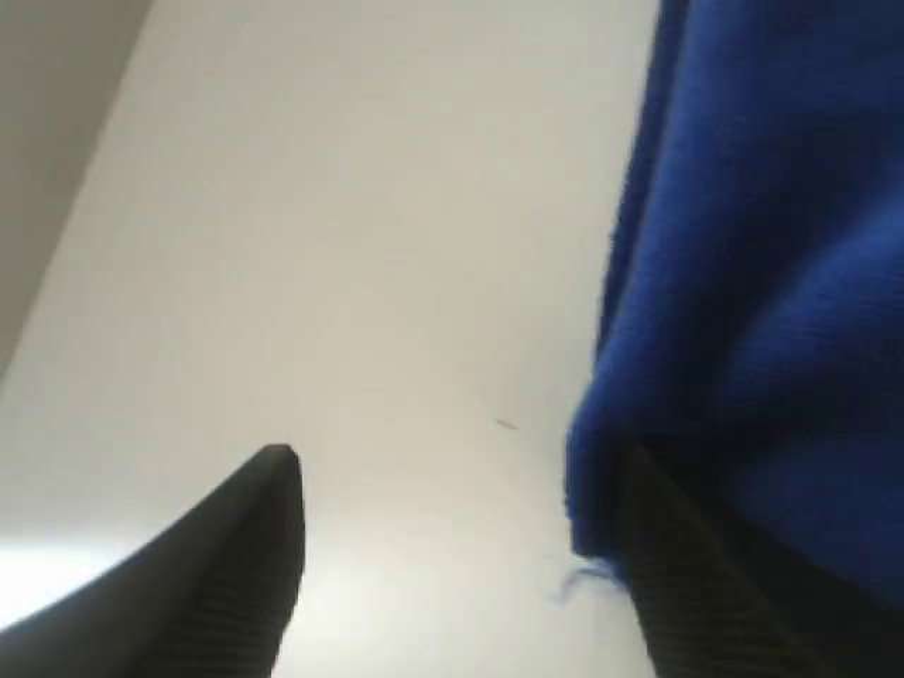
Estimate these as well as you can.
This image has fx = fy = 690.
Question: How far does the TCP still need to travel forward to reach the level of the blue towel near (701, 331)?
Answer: 1.5 cm.

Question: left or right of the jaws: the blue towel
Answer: Right.

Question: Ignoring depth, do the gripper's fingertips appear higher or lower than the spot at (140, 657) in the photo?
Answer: Higher.

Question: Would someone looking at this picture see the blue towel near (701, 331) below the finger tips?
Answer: No.

